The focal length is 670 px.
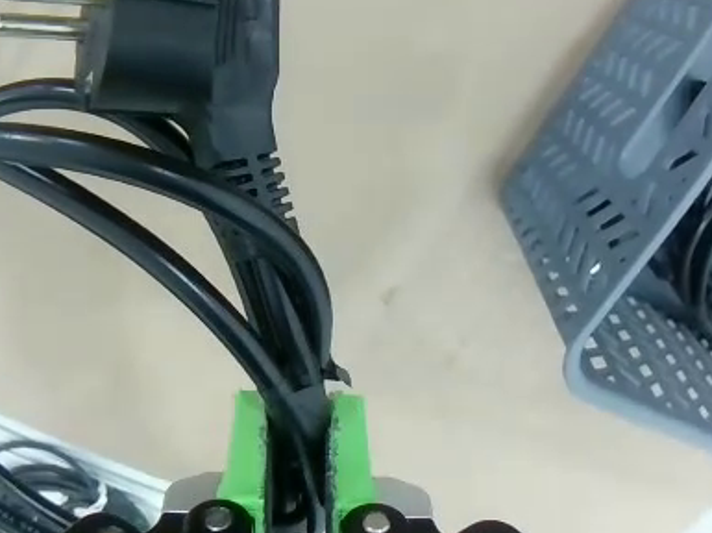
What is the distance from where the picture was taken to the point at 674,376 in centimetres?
28.7

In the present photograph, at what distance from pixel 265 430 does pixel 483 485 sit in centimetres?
34.4

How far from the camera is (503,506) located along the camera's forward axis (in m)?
0.452

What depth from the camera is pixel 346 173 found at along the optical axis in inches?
12.30

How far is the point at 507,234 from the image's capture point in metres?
0.337

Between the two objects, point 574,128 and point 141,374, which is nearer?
point 574,128

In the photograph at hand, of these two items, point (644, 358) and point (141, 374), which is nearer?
point (644, 358)

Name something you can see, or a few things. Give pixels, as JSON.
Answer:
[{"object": "coiled power cable", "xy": [180, 12]}]

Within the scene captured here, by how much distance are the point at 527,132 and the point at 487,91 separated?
0.099ft

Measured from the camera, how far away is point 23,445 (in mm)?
564

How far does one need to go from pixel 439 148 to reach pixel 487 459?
0.220 m

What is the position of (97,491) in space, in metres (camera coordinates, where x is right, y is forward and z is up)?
(-0.253, 0.598, -0.218)

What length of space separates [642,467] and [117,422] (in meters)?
0.364

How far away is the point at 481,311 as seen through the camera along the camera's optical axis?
0.361 meters

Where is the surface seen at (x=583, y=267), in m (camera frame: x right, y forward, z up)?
(0.081, 0.230, 0.000)

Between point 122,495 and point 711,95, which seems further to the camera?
point 122,495

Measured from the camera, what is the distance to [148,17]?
10.4 cm

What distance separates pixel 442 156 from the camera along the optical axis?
312 mm
